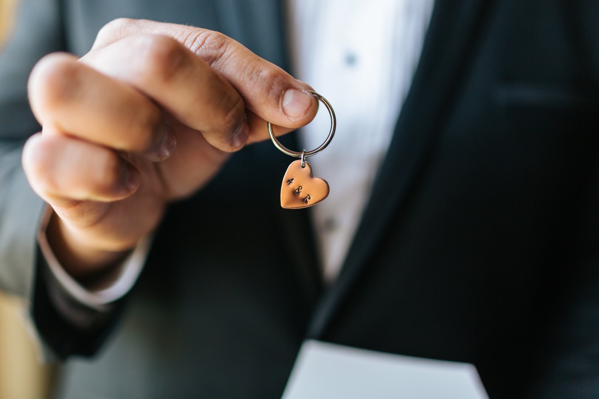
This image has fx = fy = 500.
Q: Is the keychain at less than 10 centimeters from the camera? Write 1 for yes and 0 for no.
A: 0
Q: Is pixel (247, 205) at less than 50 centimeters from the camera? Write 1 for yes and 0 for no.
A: 1
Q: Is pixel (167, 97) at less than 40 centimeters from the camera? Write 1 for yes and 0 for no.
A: 1
